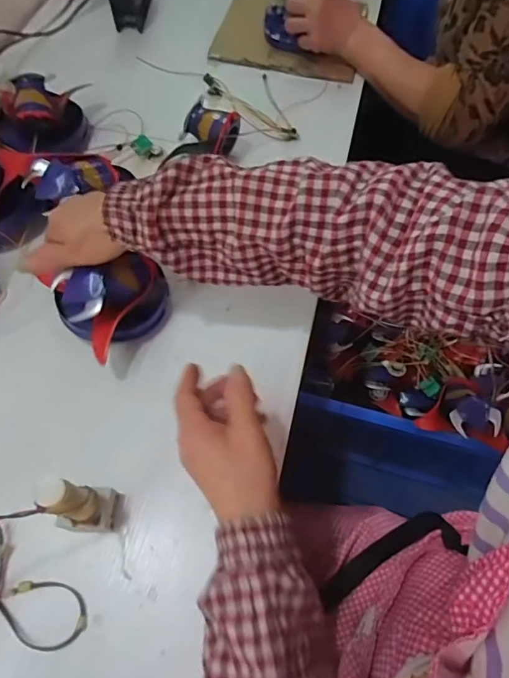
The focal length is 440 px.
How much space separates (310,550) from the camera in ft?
1.603

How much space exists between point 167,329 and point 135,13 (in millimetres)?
569

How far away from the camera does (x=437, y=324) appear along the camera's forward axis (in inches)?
11.96

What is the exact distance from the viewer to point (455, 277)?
10.95 inches

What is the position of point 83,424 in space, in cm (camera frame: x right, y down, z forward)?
(-16.1, 8.4, 41.9)

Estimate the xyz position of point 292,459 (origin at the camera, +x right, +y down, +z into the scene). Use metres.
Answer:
(0.067, 0.215, 0.753)

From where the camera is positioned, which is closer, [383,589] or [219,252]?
[219,252]

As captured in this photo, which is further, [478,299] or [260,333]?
[260,333]

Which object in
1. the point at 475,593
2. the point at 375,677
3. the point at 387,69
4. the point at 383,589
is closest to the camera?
the point at 475,593

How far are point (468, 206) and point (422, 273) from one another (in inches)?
1.91

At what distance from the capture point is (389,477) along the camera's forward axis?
737 mm

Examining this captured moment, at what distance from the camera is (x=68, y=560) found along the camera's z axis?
358 millimetres

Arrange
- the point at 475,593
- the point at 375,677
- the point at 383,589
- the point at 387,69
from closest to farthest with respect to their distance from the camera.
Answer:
1. the point at 475,593
2. the point at 375,677
3. the point at 383,589
4. the point at 387,69

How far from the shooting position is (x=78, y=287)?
430 millimetres

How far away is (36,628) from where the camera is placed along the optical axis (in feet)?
1.090

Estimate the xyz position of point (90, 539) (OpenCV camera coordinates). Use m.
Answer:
(-0.138, 0.172, 0.366)

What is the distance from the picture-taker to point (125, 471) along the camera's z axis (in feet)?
1.318

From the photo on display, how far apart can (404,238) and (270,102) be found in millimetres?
457

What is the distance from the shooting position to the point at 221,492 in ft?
0.921

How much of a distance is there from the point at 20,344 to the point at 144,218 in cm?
21.2

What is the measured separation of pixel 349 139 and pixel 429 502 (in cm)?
58.4

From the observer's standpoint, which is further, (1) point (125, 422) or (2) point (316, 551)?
(2) point (316, 551)

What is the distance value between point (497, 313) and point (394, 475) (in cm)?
54.1
